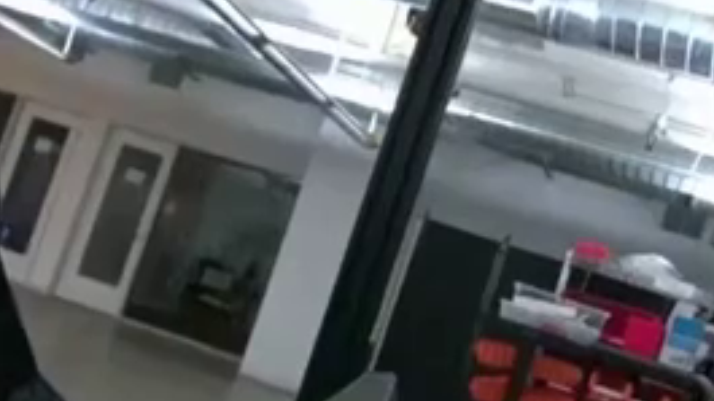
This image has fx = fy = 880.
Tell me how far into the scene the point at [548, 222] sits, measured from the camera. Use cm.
About 501 centimeters
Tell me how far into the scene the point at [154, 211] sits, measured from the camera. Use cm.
About 568 centimeters
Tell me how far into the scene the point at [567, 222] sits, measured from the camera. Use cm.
About 499 centimeters
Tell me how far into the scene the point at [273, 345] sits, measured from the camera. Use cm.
About 554 centimeters
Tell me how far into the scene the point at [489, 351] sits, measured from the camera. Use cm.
About 272 centimeters
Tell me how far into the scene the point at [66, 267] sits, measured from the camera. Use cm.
About 564 centimeters
